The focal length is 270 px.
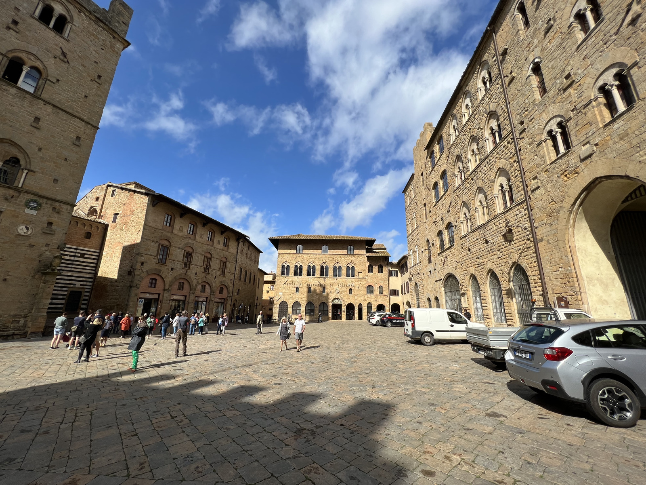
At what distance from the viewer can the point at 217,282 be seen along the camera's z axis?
28500 mm

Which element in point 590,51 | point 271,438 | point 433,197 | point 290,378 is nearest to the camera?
point 271,438

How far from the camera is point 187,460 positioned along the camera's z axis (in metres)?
3.28

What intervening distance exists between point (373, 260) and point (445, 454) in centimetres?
3653

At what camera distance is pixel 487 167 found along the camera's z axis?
14227 millimetres

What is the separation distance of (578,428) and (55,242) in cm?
2174

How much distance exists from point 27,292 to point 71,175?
686 cm

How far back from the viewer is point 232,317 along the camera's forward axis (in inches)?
1233

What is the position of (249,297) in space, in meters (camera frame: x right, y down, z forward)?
(-10.43, 7.74, 37.56)

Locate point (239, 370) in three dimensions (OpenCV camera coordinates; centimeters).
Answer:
(-254, 388, 804)

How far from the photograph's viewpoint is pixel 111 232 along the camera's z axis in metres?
23.0

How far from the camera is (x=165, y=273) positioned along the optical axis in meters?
22.9

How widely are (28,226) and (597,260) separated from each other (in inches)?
996

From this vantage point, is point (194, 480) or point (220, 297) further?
point (220, 297)

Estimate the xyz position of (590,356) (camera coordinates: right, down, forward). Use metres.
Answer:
(4.32, 1.83, 4.29)

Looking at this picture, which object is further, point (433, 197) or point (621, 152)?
point (433, 197)

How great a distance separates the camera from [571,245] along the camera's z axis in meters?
9.22

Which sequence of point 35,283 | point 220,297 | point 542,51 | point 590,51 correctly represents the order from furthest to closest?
point 220,297
point 35,283
point 542,51
point 590,51

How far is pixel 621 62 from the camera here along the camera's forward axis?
7.73 metres

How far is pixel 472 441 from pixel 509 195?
12.3 m

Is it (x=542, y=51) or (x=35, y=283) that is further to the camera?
(x=35, y=283)

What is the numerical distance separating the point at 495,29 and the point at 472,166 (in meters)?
6.91

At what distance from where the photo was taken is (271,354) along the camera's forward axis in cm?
1098
